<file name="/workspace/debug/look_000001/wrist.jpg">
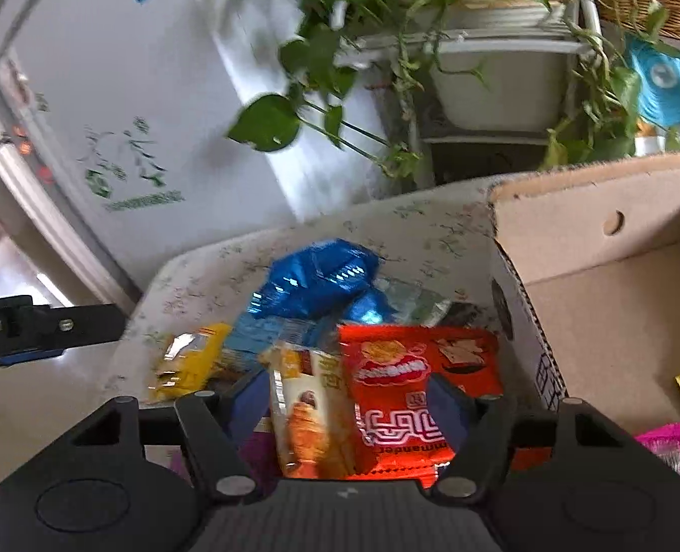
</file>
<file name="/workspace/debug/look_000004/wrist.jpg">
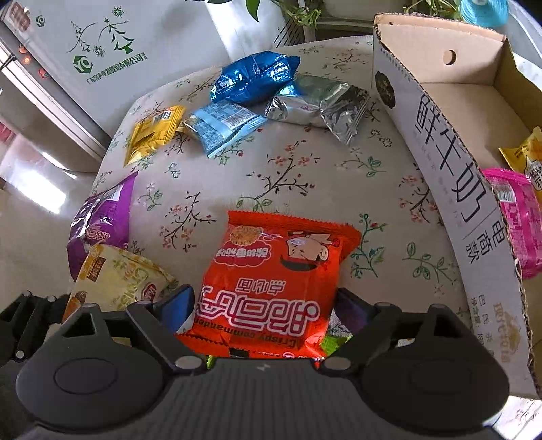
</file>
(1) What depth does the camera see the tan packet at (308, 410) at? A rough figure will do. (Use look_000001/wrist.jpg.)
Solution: 169 millimeters
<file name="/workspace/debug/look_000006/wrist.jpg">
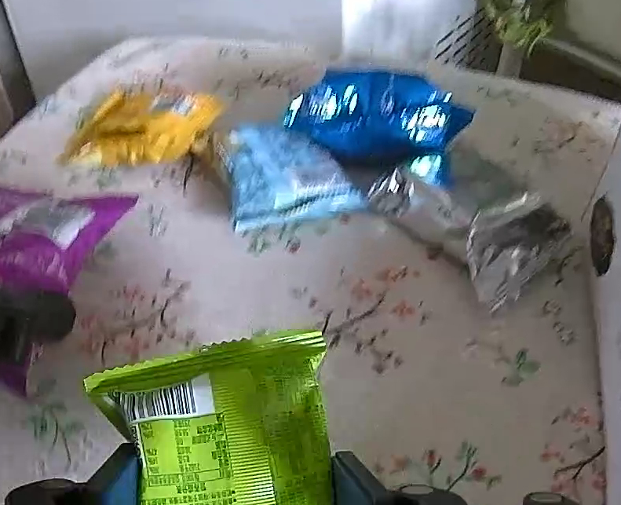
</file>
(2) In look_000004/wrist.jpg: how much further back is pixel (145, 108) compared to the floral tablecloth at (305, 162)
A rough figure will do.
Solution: 128 millimeters
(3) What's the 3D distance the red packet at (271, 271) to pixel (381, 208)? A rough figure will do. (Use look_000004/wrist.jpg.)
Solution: 102 millimeters
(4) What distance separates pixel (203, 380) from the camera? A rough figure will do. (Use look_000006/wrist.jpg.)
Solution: 137 millimeters
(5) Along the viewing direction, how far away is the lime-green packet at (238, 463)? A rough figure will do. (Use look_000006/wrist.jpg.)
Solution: 129 millimeters
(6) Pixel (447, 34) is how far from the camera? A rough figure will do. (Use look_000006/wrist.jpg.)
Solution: 566 millimeters
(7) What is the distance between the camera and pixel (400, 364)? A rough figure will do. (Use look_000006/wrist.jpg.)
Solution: 233 millimeters
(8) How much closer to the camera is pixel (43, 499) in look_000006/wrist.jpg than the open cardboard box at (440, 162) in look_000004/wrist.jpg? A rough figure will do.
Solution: 52 millimeters
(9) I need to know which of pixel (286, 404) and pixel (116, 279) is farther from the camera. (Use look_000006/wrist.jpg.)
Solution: Pixel (116, 279)
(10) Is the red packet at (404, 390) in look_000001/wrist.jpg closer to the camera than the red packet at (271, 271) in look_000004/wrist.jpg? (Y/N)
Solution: N
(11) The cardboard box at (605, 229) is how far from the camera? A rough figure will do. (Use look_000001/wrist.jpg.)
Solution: 205 millimeters
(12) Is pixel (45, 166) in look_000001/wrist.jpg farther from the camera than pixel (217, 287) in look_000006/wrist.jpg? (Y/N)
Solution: Y
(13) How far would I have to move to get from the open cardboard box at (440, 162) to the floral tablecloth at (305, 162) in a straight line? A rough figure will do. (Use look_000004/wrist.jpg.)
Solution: 109 millimeters
